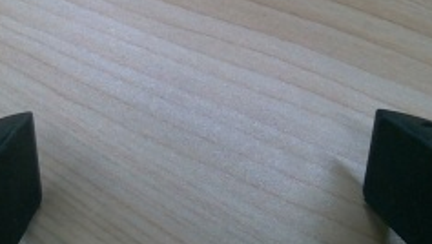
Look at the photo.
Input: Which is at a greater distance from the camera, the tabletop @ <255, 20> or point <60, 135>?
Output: tabletop @ <255, 20>
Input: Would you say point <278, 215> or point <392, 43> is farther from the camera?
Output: point <392, 43>
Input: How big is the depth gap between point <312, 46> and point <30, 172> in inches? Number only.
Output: 1.9
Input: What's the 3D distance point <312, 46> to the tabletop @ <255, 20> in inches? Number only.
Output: 0.8
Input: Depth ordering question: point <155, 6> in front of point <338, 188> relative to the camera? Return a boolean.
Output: False
